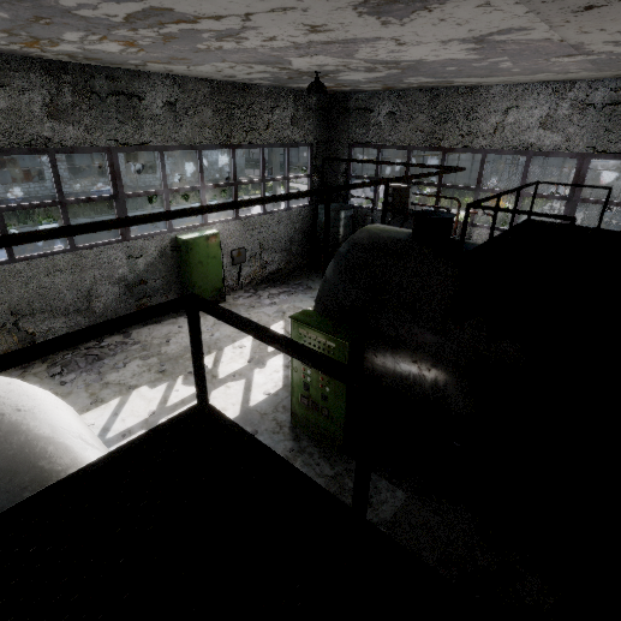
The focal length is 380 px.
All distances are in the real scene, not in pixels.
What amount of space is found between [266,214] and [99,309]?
22.0 feet

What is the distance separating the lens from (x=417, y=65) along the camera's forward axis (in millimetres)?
8284

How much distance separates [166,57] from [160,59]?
0.39m

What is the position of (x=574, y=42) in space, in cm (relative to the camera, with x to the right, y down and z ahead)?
(420, -427, 602)

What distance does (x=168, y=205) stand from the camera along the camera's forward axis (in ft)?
37.1

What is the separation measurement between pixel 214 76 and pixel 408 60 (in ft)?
18.5

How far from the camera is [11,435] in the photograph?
286cm

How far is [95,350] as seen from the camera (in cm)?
1008

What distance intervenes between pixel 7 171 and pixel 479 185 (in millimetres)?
33771

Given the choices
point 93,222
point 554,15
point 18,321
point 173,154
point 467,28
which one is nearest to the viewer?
point 93,222

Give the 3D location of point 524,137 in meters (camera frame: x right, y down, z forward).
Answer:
(6.36, -5.18, 11.39)

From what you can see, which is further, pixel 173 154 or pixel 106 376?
pixel 173 154

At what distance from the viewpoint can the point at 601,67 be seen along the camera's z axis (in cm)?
828

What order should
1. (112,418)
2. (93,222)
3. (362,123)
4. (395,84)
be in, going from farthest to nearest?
(362,123) > (395,84) > (112,418) > (93,222)

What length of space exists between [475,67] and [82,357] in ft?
38.2

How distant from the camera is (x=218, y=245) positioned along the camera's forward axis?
1251 cm

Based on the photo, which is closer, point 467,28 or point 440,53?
point 467,28

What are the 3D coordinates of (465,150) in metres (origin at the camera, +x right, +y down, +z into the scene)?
(5.10, -5.30, 12.58)

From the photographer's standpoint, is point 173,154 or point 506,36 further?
point 173,154

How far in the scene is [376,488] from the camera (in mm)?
6674

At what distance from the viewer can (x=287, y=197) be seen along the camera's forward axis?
645cm

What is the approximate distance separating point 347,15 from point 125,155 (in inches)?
1625

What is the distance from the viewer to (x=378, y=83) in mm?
11523
